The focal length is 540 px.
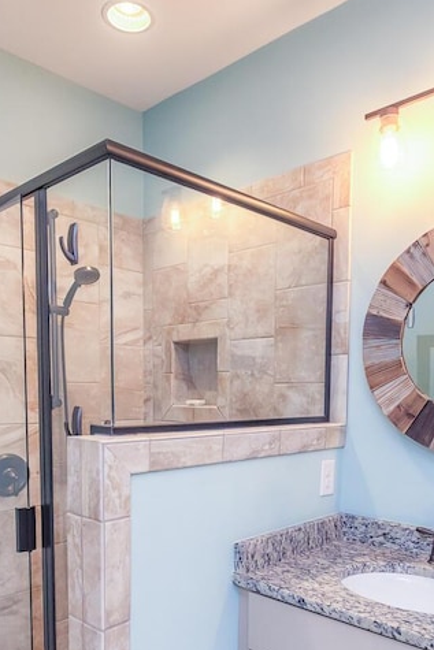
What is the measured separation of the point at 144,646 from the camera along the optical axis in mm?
1174

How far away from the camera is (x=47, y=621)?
141cm

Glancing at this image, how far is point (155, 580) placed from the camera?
3.97 feet

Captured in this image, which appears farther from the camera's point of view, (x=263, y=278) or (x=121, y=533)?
(x=263, y=278)

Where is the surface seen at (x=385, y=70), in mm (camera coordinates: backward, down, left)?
(-1907, -777, -544)

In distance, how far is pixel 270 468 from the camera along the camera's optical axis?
1545 millimetres

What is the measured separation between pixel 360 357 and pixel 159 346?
0.68 m

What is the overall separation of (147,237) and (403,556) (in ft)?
4.25

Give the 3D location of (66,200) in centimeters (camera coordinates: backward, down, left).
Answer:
(-149, -29, 38)

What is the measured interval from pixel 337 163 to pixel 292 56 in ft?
1.55

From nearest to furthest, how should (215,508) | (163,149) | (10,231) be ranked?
(215,508)
(10,231)
(163,149)

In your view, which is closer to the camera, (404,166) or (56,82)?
(404,166)

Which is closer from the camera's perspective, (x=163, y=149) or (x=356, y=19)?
(x=356, y=19)

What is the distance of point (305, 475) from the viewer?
168 centimetres

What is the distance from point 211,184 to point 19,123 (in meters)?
1.12

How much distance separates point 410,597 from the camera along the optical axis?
55.5 inches

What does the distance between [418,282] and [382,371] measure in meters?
0.29

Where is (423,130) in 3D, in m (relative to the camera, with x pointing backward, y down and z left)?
(-1.78, -0.56, -0.64)

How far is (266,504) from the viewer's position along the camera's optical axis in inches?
59.7

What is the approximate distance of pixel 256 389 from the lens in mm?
1809

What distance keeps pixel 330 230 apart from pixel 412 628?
1323mm

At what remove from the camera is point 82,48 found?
2324 mm

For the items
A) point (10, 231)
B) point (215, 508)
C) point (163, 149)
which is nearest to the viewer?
point (215, 508)
